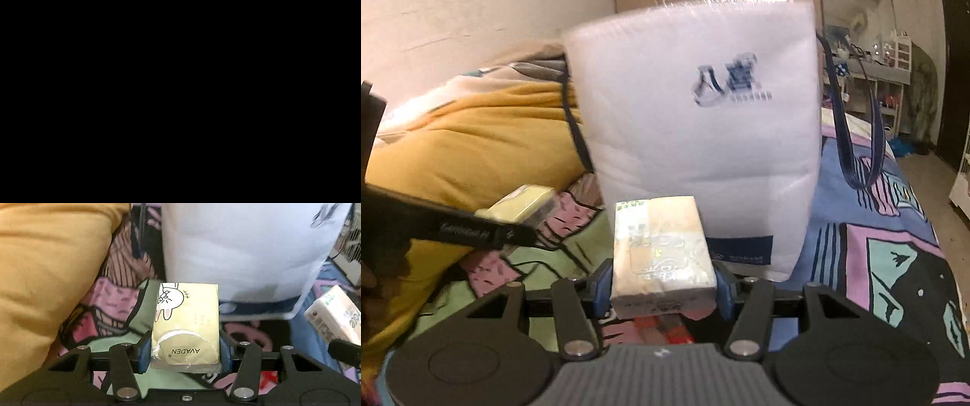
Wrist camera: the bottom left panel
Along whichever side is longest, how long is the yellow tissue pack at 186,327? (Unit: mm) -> ~66 millimetres
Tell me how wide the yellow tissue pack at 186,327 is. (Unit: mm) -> ~45 millimetres
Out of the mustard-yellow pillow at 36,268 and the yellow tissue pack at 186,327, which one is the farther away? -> the mustard-yellow pillow
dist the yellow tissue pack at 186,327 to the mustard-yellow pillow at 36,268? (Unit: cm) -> ~23.9 centimetres
